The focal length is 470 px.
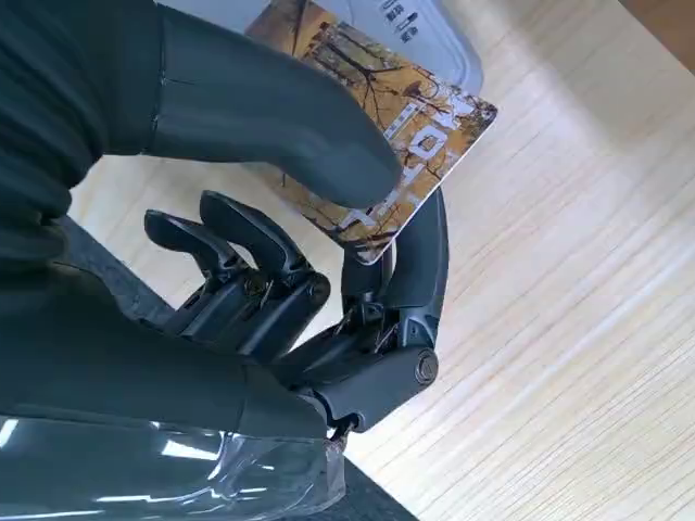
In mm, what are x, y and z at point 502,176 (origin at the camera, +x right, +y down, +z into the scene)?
(63, -34, 184)

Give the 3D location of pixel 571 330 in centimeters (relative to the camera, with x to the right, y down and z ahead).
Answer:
(10.0, 3.1, 19.9)

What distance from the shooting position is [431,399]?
21.1 cm

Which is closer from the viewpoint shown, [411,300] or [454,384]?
[411,300]

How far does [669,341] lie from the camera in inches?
7.77

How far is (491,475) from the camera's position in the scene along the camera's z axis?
221 millimetres

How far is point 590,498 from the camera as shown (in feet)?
0.72

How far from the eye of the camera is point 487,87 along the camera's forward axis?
0.18m

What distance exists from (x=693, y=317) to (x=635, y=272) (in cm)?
3.6

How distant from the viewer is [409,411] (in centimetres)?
21.3

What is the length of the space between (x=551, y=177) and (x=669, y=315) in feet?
0.28

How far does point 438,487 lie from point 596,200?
153 millimetres

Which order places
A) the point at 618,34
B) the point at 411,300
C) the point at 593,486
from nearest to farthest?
the point at 411,300, the point at 618,34, the point at 593,486

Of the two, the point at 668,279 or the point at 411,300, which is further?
the point at 668,279

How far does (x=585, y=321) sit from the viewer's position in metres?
0.20

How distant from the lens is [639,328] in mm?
197

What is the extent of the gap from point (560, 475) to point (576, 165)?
14.9 centimetres
